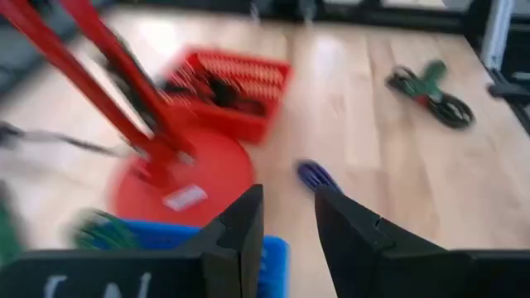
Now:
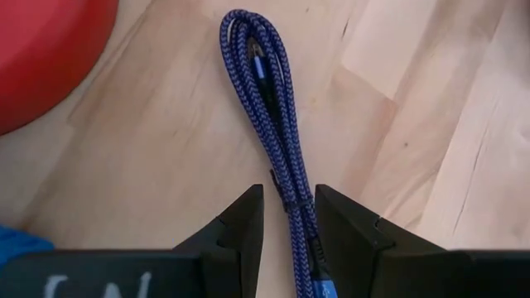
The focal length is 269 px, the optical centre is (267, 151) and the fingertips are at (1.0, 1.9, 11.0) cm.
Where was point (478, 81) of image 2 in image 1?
[420, 143]
